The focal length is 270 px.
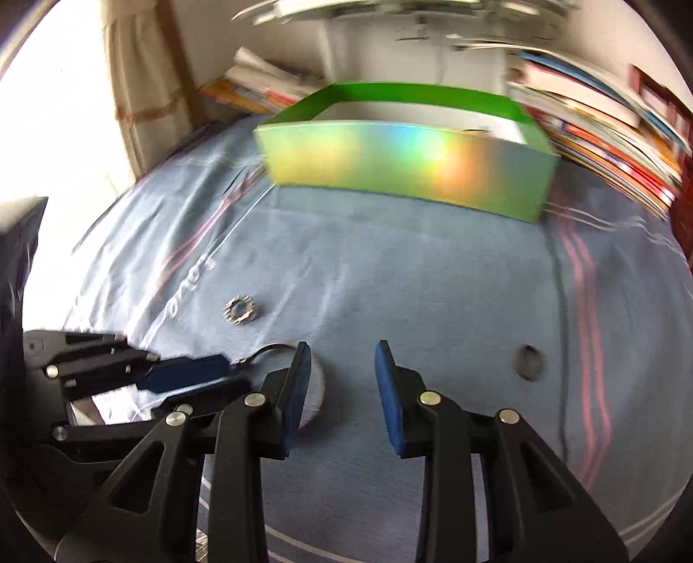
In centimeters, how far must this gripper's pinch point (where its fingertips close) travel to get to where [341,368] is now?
2.0

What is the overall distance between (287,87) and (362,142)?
37.3 cm

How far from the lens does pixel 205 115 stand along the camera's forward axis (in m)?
0.497

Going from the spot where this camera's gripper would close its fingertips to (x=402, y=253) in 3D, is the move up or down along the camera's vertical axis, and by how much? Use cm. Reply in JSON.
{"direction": "up", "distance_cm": 5.7}

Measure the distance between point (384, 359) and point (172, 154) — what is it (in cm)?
62.7

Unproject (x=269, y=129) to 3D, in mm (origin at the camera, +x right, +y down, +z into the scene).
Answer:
(-70, -146, 220)

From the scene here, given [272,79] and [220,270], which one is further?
[272,79]

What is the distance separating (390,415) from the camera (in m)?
0.078

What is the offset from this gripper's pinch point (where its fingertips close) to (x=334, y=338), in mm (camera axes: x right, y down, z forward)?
(-6, -2, 28)

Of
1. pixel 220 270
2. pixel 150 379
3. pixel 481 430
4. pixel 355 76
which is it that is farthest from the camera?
pixel 355 76

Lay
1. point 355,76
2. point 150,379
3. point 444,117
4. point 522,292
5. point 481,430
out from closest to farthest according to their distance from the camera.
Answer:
point 481,430, point 150,379, point 522,292, point 444,117, point 355,76

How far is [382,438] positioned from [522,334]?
0.348 ft

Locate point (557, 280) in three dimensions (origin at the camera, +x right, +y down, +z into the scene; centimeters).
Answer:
(16.3, -0.1, 15.4)

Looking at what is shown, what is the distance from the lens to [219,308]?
184 millimetres

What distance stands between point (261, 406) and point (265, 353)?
86 millimetres

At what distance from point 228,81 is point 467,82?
1.749 ft

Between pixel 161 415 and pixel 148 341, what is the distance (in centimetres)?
11.7

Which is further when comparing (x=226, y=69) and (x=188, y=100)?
(x=226, y=69)

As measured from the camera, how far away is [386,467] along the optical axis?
0.107 meters

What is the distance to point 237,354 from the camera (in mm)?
158

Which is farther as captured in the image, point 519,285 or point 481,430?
point 519,285

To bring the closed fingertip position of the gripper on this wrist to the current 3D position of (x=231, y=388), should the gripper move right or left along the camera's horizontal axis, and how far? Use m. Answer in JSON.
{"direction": "left", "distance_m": 0.059}

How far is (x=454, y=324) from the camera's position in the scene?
5.98 inches

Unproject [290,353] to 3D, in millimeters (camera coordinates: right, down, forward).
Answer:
(-31, 44, 156)

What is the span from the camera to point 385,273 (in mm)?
184

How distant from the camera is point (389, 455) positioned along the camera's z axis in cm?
11.1

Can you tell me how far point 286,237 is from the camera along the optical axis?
222mm
